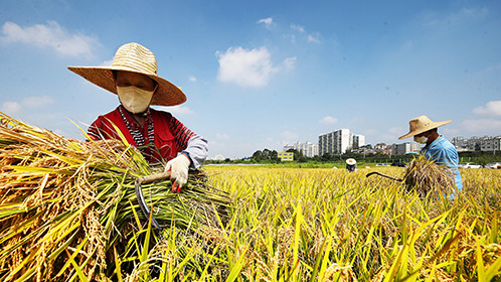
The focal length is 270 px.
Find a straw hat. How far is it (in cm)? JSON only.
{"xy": [137, 65], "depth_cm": 99.6}
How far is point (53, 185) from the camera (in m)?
0.624
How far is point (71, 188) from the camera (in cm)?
61.1
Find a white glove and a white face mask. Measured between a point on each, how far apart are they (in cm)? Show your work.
White glove: at (178, 171), depth ≈ 80.1 cm
White face mask: at (134, 99), depth ≈ 106.5 cm
Difference in the image plane ≈ 35.2 cm
Depth difference = 106.5 - 80.1 = 26.4 cm
Distance = sqrt(difference in the image plane^2 + depth difference^2) = sqrt(35.2^2 + 26.4^2) = 44.0 cm
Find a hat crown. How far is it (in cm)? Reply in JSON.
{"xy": [135, 59], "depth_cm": 100.5}
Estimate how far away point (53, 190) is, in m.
0.595
